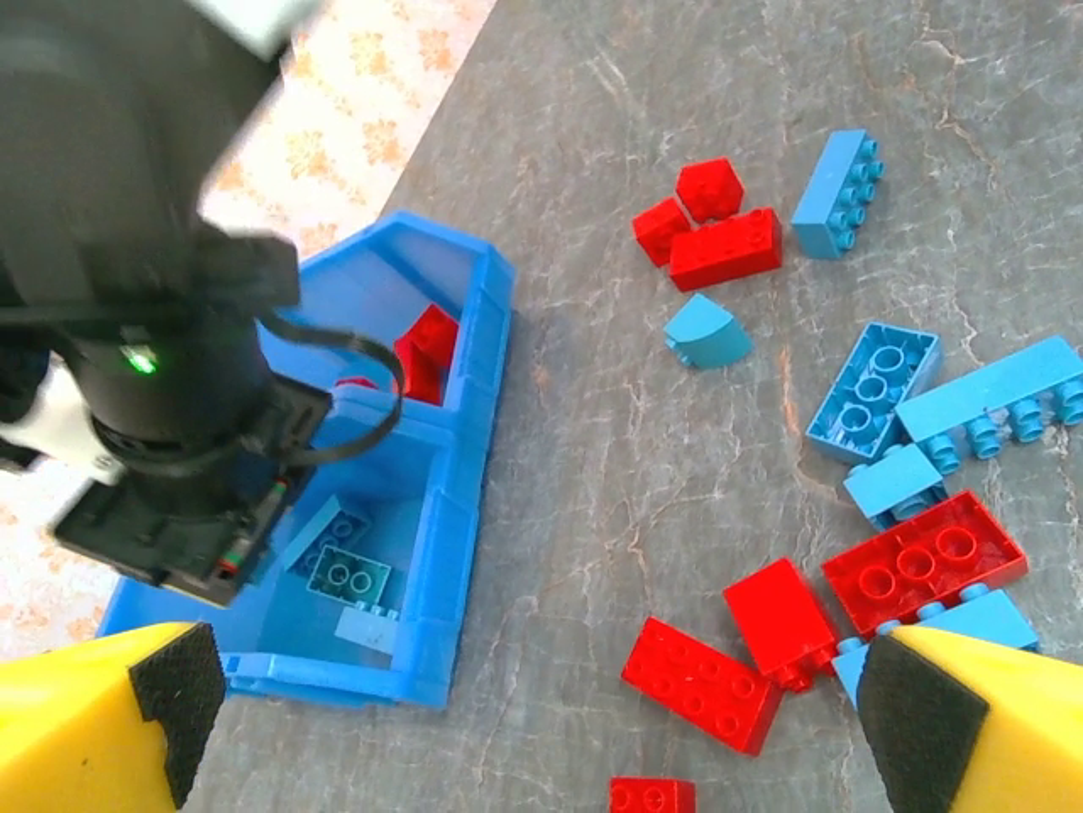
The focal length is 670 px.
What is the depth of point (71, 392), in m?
0.264
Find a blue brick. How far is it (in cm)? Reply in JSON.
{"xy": [892, 365], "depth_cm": 30.5}
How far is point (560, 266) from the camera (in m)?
0.510
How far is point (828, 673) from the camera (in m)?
0.264
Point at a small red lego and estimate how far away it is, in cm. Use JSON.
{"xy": [701, 685], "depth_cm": 28.3}
